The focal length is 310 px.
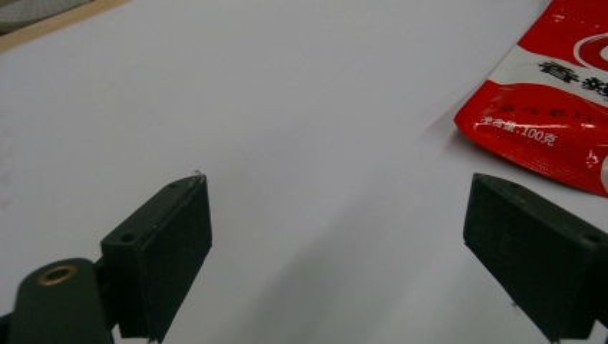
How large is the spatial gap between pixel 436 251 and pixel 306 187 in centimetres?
7.5

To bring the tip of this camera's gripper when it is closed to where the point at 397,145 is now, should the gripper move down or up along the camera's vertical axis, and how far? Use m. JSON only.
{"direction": "up", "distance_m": 0.024}

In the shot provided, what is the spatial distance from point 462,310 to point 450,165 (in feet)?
0.262

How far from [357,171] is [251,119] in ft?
0.266

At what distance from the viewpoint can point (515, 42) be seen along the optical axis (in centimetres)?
24.6

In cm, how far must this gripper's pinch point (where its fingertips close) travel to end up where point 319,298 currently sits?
5.8

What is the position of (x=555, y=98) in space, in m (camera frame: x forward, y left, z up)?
(0.180, -0.146, 0.043)

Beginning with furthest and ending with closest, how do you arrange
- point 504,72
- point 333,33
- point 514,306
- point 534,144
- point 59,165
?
1. point 333,33
2. point 504,72
3. point 59,165
4. point 534,144
5. point 514,306

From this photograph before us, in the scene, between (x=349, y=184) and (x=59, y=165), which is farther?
(x=59, y=165)

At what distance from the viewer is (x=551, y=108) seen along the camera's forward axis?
17.4 cm

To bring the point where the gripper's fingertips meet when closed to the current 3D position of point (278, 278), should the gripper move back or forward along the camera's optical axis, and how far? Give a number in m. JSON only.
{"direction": "forward", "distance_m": 0.034}

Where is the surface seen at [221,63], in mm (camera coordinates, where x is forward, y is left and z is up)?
(251, 67, 87)

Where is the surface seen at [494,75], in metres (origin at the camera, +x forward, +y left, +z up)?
(0.218, -0.134, 0.068)

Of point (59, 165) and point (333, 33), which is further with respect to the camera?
point (333, 33)

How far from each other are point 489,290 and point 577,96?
0.132 meters

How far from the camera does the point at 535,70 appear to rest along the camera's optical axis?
0.210 metres

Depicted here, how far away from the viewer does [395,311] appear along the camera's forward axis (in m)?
0.136

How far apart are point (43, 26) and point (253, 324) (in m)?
0.406

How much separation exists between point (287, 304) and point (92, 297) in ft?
0.326

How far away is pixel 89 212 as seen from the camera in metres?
0.176

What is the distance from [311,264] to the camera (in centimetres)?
15.1

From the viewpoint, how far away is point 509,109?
0.591ft

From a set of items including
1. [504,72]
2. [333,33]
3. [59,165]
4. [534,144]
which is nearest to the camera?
[534,144]

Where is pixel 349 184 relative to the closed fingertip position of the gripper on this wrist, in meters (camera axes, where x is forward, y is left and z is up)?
(0.063, -0.016, 0.001)

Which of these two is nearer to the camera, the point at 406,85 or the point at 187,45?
the point at 406,85

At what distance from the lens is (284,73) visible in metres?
0.239

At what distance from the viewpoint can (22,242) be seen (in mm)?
167
